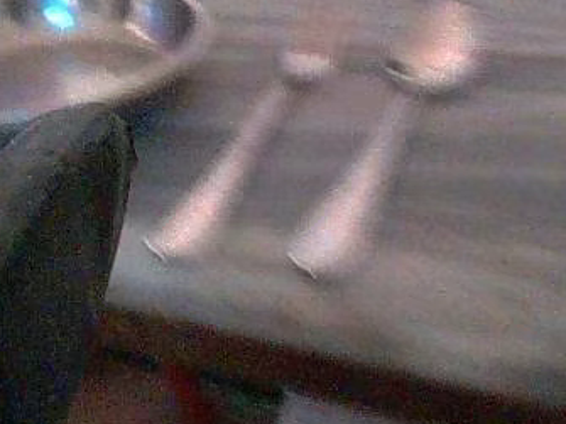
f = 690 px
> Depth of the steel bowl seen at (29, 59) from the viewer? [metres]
0.301 metres
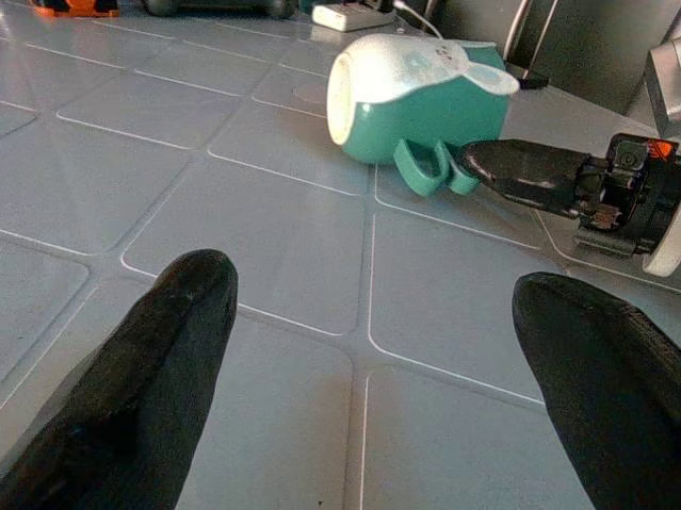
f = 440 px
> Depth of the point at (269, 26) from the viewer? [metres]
0.557 metres
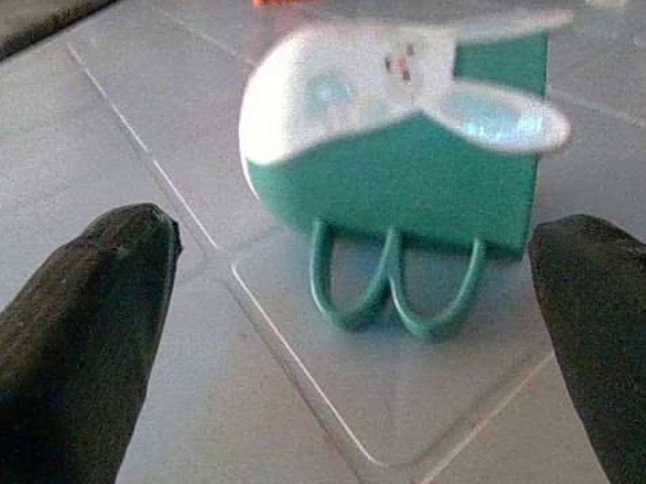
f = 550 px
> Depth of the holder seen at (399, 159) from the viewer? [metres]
0.168 metres
